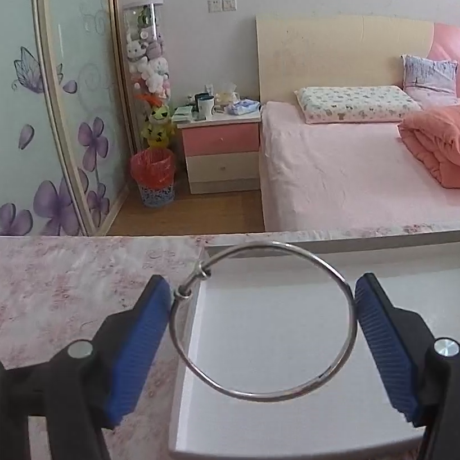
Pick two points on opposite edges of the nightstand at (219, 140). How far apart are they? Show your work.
Actual size ~ 45.8 cm
Edges: (218, 113), (223, 191)
Size in the image = sqrt((223 - 218)**2 + (191 - 113)**2) = 78 px
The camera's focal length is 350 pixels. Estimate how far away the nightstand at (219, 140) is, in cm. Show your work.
Depth = focal length * actual size / size in the image = 350 * 45.8 / 78 = 205.5 cm
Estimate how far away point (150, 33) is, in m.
1.73
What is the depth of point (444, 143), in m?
1.09
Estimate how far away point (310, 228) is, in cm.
95.1
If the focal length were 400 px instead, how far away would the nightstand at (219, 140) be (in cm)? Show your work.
Depth = focal length * actual size / size in the image = 400 * 45.8 / 78 = 234.9 cm
